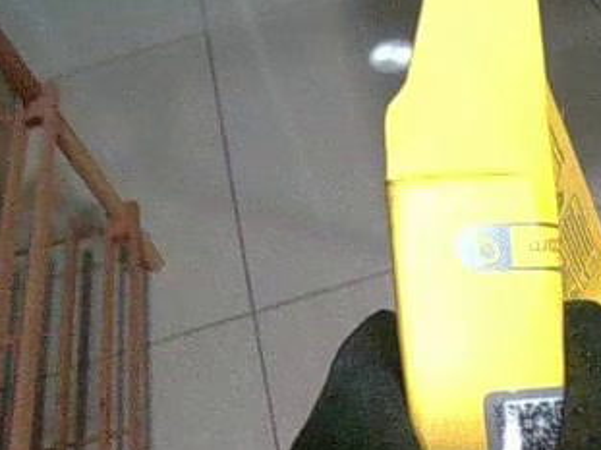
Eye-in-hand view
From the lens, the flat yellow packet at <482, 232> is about 78 millimeters away.
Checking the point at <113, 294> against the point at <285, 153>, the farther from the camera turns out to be the point at <285, 153>.
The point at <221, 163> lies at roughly 1075 millimeters from the camera.
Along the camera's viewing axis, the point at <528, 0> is 102 millimeters out.
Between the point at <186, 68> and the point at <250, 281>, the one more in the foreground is the point at <250, 281>.
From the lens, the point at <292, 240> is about 972 millimeters away.
